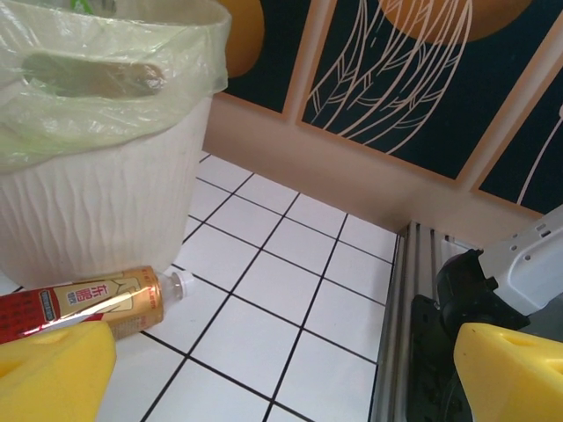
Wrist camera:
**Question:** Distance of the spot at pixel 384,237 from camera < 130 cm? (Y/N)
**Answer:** Y

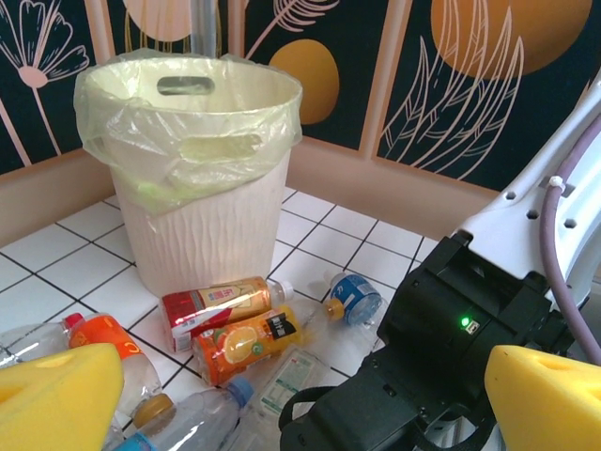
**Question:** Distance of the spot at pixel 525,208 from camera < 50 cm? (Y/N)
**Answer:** Y

